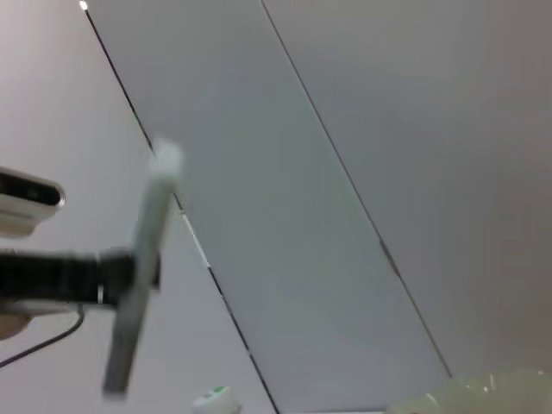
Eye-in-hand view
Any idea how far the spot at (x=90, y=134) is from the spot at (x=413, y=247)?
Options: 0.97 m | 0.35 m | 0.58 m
0.58 m
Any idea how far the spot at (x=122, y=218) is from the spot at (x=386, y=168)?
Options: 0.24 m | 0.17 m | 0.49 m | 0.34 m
0.49 m
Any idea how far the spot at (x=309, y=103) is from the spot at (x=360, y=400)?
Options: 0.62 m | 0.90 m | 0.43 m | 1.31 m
0.43 m
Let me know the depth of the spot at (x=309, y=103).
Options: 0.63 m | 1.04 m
0.63 m
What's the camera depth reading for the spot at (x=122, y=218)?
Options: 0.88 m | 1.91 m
0.88 m
